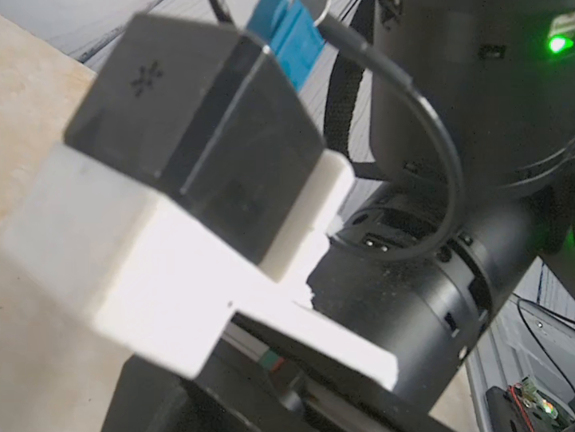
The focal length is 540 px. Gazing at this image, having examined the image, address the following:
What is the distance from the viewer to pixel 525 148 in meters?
0.146

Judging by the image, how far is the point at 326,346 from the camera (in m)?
0.110

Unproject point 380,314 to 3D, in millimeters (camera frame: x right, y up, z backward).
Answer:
(24, -25, -149)

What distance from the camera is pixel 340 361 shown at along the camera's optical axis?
131 millimetres

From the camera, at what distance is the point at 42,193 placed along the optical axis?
0.072 meters

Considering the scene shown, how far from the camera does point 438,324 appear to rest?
6.10 inches

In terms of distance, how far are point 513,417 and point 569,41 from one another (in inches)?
18.44

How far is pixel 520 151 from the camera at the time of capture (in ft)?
0.480

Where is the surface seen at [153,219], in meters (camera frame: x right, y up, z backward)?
(-0.016, -0.001, -0.062)

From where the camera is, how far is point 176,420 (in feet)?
0.426

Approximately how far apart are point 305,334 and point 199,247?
0.035 metres

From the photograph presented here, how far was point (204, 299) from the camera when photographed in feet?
0.241

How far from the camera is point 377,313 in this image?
150mm

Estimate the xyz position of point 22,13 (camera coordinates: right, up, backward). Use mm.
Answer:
(-316, 223, -602)
